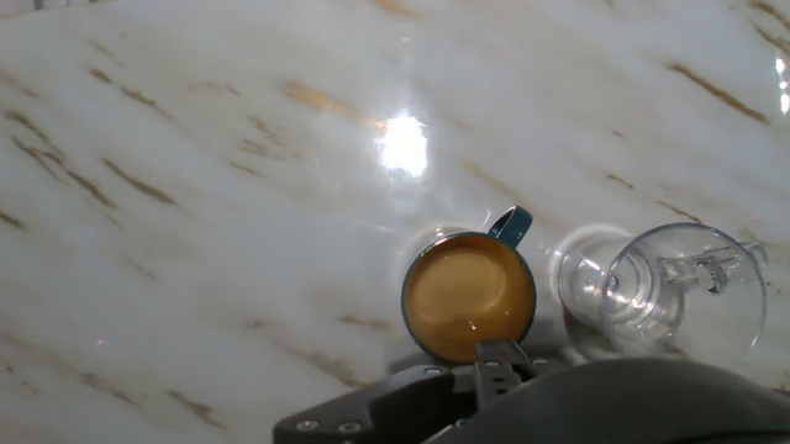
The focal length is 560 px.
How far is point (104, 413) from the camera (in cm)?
45.0
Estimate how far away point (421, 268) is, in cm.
34.6
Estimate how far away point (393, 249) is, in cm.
44.5
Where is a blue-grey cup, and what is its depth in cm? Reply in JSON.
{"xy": [467, 294], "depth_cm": 35.3}
